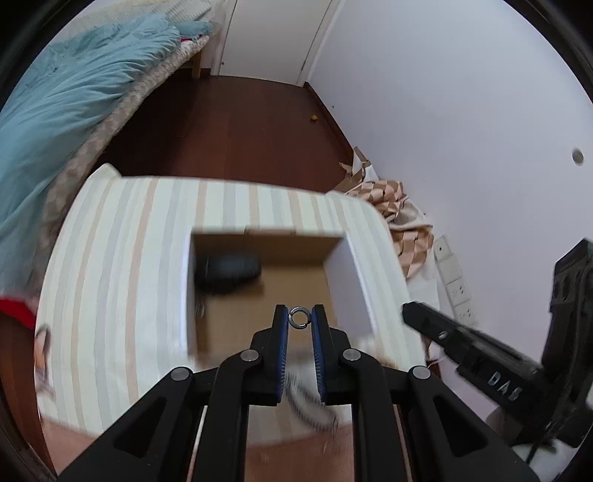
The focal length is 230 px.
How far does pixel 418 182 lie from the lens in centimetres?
83.0

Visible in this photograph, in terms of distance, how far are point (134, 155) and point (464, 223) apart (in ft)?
4.81

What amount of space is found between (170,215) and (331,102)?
5.511 ft

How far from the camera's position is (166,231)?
0.27 metres

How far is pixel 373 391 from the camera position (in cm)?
6.1

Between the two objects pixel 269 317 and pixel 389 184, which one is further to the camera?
pixel 389 184

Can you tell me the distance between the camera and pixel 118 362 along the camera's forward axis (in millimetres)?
168

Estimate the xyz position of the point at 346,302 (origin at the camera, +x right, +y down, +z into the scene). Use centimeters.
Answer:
(5.7, 6.0, 25.8)

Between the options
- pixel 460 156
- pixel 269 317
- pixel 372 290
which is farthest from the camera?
pixel 460 156

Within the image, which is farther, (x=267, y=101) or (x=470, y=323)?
(x=267, y=101)

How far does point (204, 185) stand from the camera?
32.3 cm

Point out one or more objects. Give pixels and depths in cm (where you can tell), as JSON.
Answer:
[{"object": "small silver ring", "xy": [299, 318]}, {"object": "open cardboard box", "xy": [259, 245], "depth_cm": 24.6}]

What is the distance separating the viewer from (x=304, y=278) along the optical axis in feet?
0.97

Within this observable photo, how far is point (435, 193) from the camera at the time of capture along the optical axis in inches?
29.75

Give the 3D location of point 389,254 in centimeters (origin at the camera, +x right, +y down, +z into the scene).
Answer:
(15.9, 0.5, 37.3)

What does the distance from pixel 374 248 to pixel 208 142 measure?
106.8 centimetres

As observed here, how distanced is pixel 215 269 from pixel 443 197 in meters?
0.84

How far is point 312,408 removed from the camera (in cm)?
21.4
